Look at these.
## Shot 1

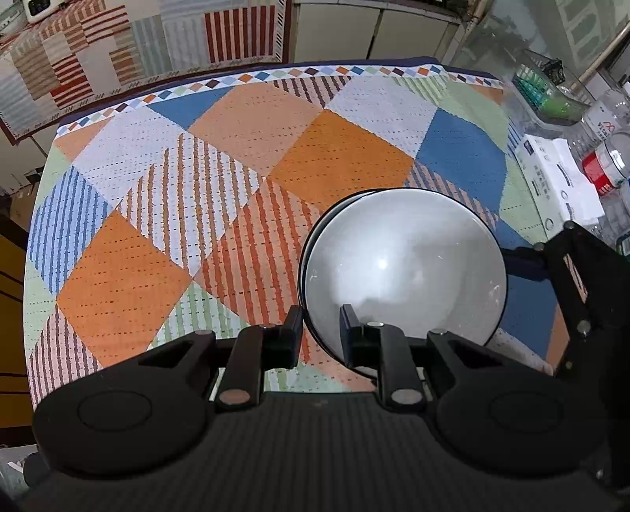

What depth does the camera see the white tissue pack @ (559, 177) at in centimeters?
27.6cm
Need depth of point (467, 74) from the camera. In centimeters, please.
41.9cm
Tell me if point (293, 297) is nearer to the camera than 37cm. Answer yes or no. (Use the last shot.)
yes
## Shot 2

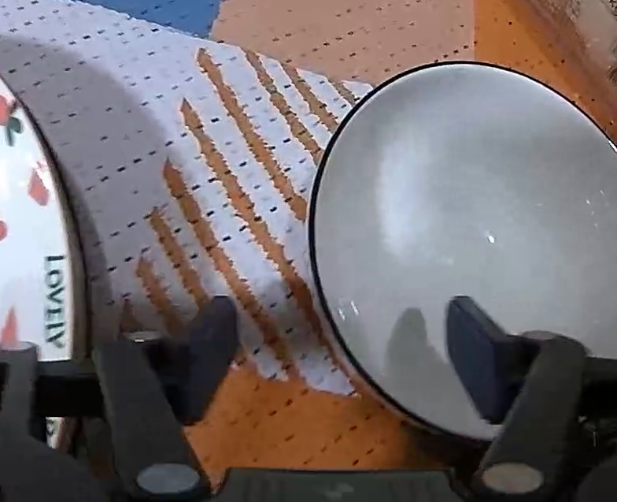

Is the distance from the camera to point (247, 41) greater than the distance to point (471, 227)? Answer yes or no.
yes
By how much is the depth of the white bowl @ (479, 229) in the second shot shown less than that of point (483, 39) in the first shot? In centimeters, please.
63.0cm
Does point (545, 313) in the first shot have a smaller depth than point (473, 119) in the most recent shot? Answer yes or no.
no
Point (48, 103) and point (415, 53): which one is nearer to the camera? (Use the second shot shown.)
point (48, 103)
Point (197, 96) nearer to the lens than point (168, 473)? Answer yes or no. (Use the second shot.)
no
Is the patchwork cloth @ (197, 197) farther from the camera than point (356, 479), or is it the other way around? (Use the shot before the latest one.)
the patchwork cloth @ (197, 197)
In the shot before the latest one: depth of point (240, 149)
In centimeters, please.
29.6cm
